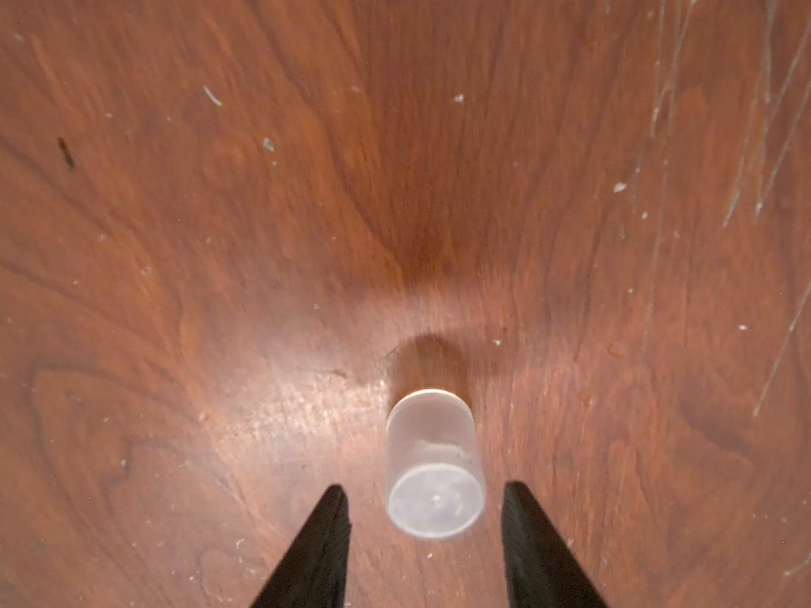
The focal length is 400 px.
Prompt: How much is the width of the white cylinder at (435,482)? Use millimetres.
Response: 23

